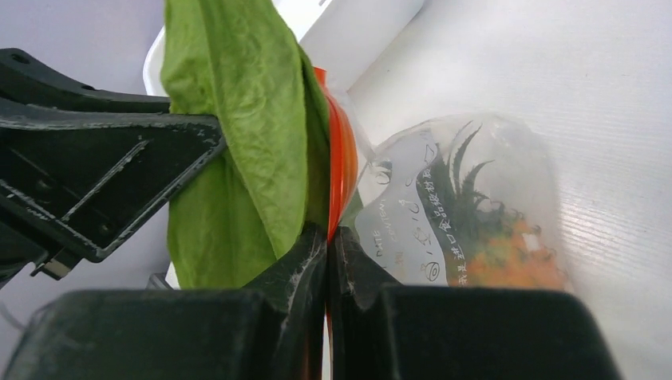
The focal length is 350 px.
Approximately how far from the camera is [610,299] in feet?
0.907

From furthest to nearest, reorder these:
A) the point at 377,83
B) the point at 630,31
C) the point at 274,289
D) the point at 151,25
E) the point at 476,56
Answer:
the point at 151,25, the point at 377,83, the point at 476,56, the point at 630,31, the point at 274,289

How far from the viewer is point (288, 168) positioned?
0.150 metres

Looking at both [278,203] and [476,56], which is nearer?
[278,203]

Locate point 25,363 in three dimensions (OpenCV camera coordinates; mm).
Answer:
(-27, 15, 30)

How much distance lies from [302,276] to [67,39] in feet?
2.089

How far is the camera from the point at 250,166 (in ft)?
0.501

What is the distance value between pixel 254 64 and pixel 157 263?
0.722 metres

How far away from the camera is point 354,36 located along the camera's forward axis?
0.402 m

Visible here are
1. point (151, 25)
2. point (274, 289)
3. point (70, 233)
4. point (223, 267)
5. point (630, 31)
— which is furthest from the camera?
point (151, 25)

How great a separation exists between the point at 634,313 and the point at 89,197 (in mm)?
373

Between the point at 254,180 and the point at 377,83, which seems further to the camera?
the point at 377,83

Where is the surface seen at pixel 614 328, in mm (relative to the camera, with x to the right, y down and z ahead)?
(221, 110, 272)

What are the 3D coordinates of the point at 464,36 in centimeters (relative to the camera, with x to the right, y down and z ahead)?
(14.9, -17.8, 39.6)

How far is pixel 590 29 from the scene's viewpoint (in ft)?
1.053

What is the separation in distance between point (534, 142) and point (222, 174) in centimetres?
29.6

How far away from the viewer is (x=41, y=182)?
14.4 centimetres

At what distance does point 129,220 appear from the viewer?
161 mm

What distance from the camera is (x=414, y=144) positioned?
400 mm

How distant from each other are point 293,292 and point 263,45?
0.378 ft

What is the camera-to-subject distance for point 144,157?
15.1 centimetres

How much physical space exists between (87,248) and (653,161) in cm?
39.1

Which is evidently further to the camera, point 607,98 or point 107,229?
point 607,98
